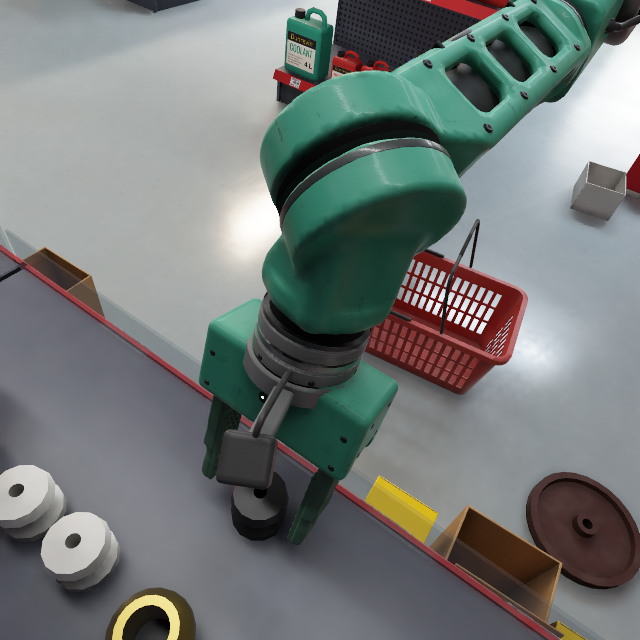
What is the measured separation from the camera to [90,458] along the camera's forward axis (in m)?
0.404

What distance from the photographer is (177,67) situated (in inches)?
100.17

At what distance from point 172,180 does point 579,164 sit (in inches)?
74.82

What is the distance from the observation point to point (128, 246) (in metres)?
1.615

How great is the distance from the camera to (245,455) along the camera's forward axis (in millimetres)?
218

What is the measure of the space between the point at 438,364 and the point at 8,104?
2.116 meters

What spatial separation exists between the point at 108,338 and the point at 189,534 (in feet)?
0.704

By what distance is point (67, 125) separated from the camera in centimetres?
205.6

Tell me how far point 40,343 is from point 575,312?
1.647 meters

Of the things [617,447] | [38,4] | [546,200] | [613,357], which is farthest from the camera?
[38,4]

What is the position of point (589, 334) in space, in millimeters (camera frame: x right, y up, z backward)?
(883, -48, -1597)

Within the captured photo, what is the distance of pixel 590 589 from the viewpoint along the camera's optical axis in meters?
1.072

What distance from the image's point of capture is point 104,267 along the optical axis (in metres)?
1.540

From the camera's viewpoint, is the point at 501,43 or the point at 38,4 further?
the point at 38,4

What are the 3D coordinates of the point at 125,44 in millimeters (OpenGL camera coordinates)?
(-1061, 1502, -2656)

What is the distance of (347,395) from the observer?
26.5cm

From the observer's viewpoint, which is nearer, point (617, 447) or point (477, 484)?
point (477, 484)

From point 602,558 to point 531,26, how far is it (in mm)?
1177

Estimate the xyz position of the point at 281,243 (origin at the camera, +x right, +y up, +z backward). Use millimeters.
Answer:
(-19, 38, -240)

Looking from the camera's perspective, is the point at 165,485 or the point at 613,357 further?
the point at 613,357

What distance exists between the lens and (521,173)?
7.339 feet

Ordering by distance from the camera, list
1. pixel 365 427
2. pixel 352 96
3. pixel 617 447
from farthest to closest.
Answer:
pixel 617 447 → pixel 365 427 → pixel 352 96

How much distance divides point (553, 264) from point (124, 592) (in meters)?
1.832
